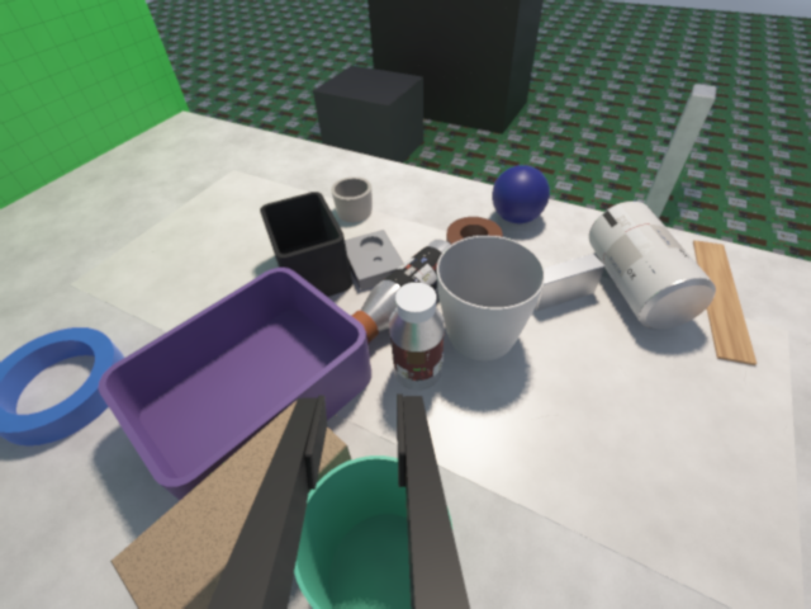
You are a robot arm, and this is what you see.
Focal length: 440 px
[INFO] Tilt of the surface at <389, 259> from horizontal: 0°
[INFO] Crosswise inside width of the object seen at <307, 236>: 2.3 inches
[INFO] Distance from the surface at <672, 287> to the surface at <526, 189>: 7.3 inches
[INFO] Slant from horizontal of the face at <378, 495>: 89°
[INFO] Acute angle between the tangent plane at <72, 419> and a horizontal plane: 89°
